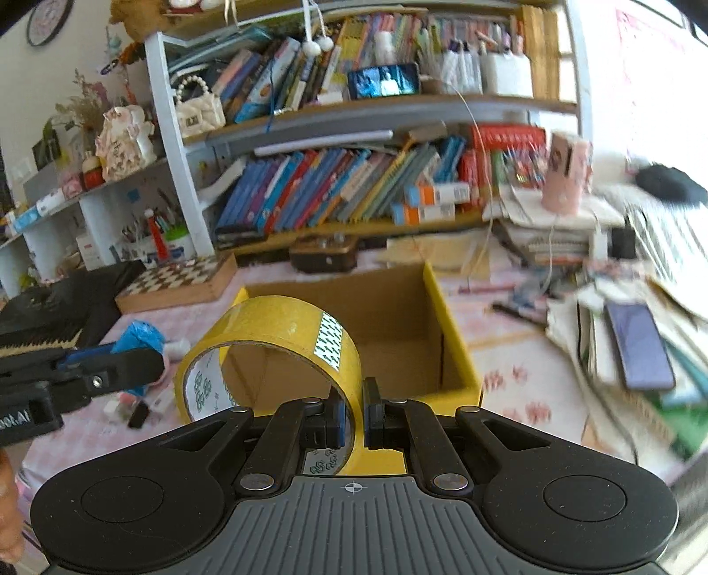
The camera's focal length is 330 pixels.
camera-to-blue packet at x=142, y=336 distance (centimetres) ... 14.8
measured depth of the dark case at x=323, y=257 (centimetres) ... 64.3
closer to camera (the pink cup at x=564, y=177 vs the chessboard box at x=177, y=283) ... pink cup
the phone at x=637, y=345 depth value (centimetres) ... 28.9
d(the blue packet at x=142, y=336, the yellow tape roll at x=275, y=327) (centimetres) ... 9.0
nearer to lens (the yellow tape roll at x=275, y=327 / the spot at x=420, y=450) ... spot at x=420, y=450
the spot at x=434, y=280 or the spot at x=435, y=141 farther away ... spot at x=435, y=141
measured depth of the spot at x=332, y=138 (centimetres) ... 66.8
